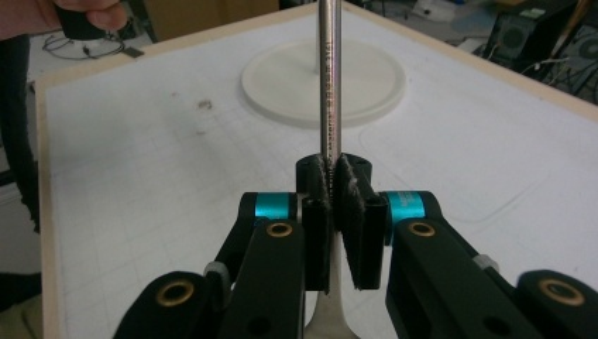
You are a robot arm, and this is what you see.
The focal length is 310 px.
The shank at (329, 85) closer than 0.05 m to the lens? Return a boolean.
False
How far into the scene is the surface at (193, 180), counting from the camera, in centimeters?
About 28.7 cm
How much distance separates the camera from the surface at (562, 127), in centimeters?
About 32.0 cm
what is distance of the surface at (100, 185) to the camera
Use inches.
About 11.3 in
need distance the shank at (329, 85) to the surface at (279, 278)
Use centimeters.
About 6.6 cm
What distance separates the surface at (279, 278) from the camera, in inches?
About 2.2 in
